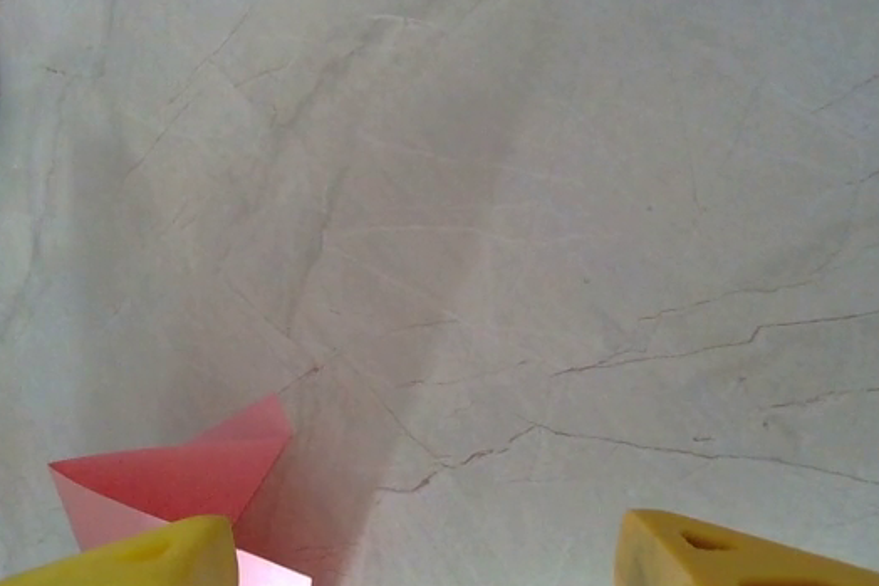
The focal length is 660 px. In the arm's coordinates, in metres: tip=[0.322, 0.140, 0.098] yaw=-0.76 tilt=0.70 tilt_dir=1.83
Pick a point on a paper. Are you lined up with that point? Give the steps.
Paper: pixel (116, 496)
Going straight down, the gripper lands at: (627, 408)
Error right in the picture ≈ -0.153 m
Error up in the picture ≈ -0.042 m
Picture right, in the arm's axes = (cos(yaw), sin(yaw)) = (cos(-0.76), sin(-0.76)) = (0.725, -0.689)
Picture up, in the arm's axes = (-sin(yaw), cos(yaw)) = (0.689, 0.725)
Move = error right × picture right + error up × picture up = -0.153 × (0.725, -0.689) + (-0.042) × (0.689, 0.725) = (-0.140, 0.075) m
Goal = tip + move = (0.322, 0.140) + (-0.140, 0.075) = (0.182, 0.215) m
Distance to move = √((-0.140)² + 0.075²) = 0.159 m
Lined up (within 0.02 m)? 0.159 ≥ 0.02, so no
